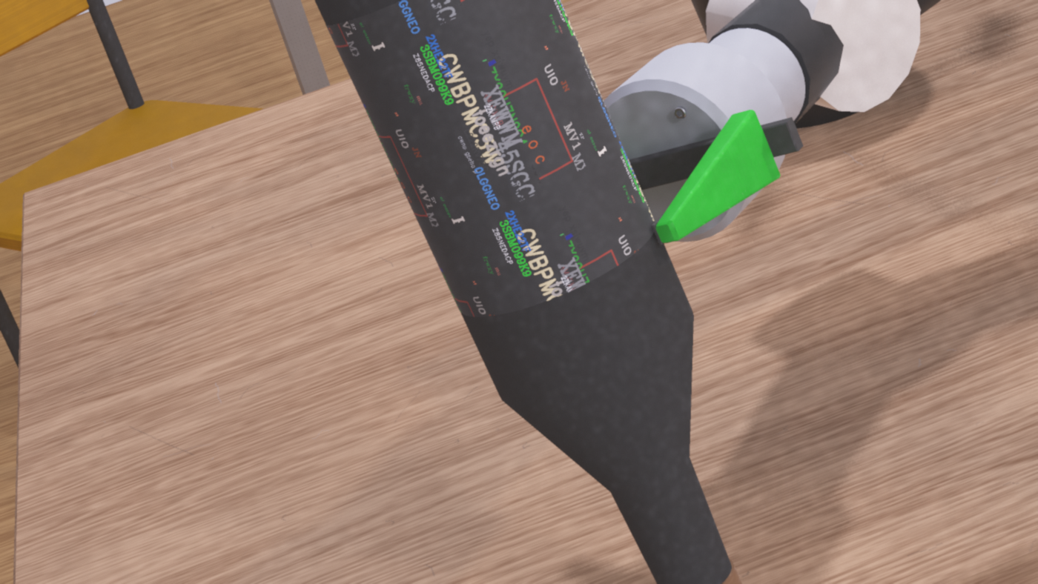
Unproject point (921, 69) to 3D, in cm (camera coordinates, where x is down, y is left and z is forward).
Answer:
(-13.6, -24.6, 105.8)

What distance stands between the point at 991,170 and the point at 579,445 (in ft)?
1.330

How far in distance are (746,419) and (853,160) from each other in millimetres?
251

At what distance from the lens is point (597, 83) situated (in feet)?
3.879

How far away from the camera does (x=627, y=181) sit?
59.1 centimetres

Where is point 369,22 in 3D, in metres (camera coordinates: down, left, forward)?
(-0.087, 0.048, 0.557)

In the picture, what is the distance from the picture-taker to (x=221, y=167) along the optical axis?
123.8 centimetres

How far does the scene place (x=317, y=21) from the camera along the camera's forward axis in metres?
4.665

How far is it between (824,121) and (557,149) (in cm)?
49.1

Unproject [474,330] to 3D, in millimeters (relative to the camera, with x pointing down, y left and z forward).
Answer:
(13, 15, 603)

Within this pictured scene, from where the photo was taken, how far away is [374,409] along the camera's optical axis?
0.877 meters

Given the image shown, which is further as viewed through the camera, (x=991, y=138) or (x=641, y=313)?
(x=991, y=138)

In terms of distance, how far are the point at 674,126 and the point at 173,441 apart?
365mm

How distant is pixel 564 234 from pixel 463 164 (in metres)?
0.041

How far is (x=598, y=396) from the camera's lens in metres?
0.590

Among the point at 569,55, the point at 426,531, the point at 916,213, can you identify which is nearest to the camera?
the point at 569,55

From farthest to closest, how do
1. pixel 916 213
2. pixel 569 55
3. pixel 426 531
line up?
pixel 916 213 → pixel 426 531 → pixel 569 55

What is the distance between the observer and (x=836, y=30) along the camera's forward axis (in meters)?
0.765

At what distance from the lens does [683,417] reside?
0.616 metres

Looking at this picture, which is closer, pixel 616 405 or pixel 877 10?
pixel 616 405

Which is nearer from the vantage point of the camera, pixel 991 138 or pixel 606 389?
pixel 606 389

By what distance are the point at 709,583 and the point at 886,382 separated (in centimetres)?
18.0

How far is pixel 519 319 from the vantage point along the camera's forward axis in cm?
58.4
